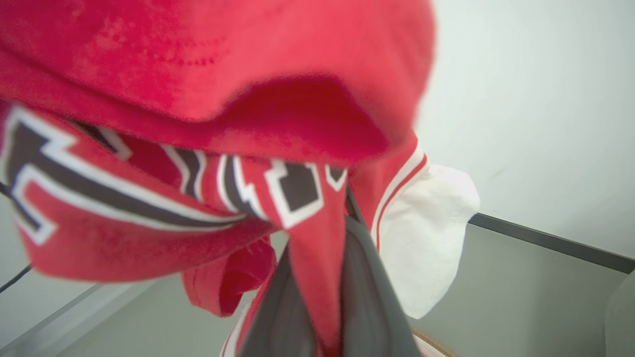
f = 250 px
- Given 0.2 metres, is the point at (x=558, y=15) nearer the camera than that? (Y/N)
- N
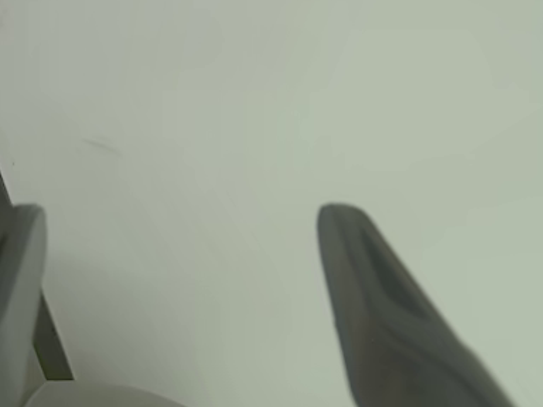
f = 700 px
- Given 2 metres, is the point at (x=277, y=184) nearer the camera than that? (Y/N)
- Y
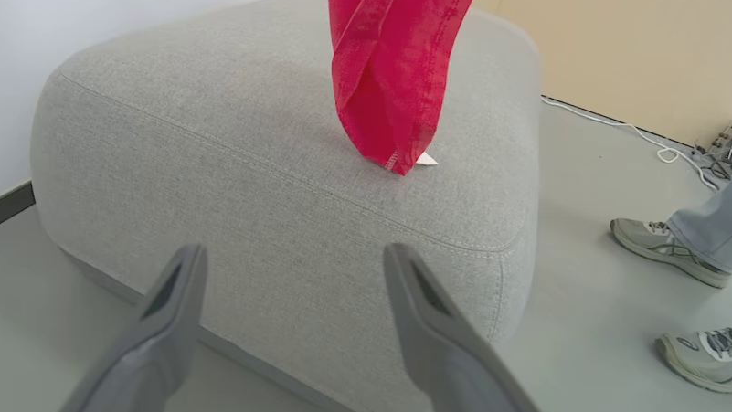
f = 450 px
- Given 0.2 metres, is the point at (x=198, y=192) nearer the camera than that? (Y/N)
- N
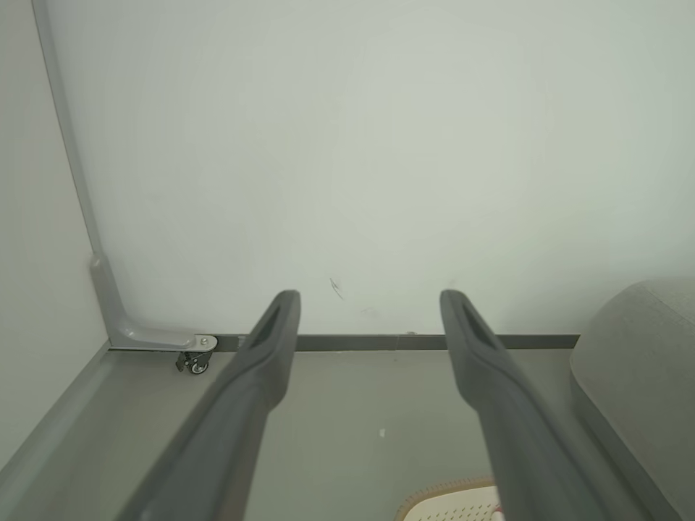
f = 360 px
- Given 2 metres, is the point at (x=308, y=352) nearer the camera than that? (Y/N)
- Y
